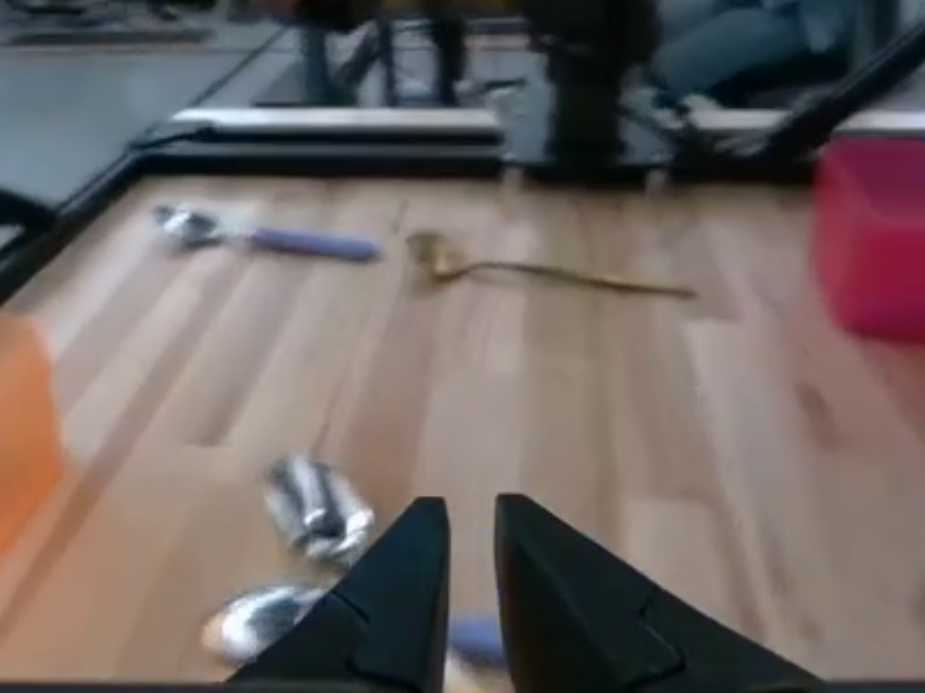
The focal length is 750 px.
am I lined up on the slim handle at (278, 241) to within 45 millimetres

Nope.

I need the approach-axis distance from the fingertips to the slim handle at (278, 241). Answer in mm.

422 millimetres.

